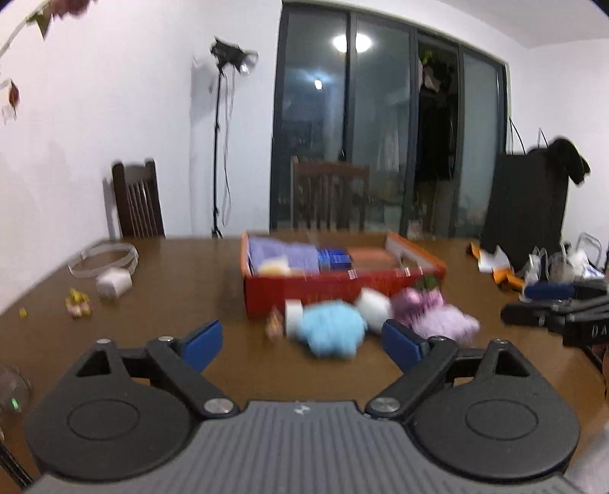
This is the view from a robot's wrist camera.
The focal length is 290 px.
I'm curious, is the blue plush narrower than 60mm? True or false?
false

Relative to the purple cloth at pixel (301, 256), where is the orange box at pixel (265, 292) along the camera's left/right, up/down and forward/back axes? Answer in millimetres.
47mm left / 48mm down / 176mm back

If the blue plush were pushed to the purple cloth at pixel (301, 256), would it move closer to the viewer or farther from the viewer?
farther

